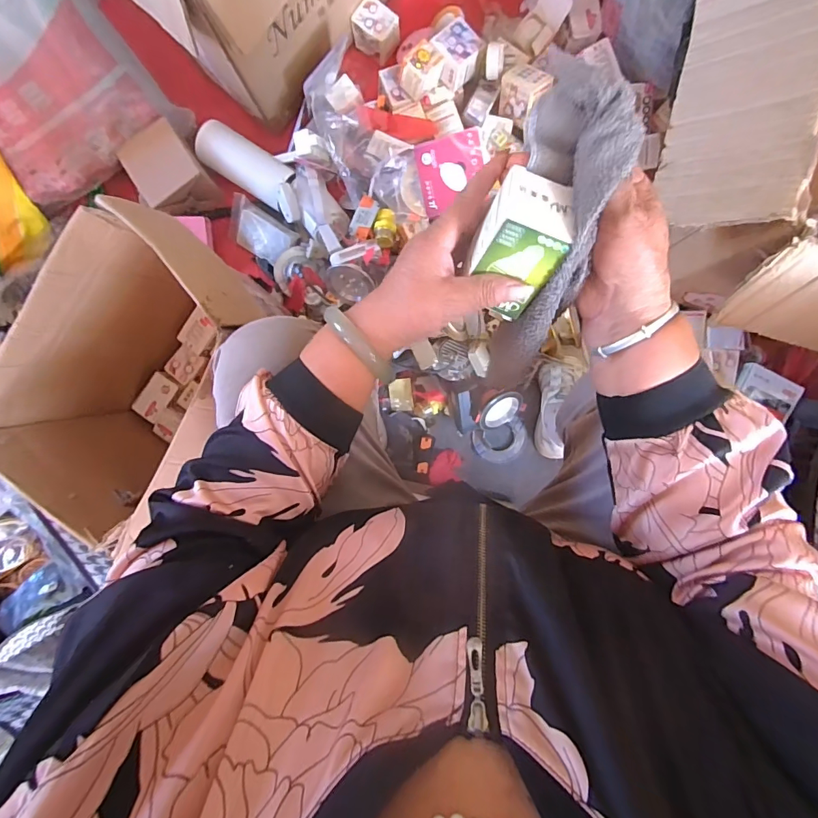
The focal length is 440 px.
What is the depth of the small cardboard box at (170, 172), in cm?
77.3
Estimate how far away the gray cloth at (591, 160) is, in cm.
30.9
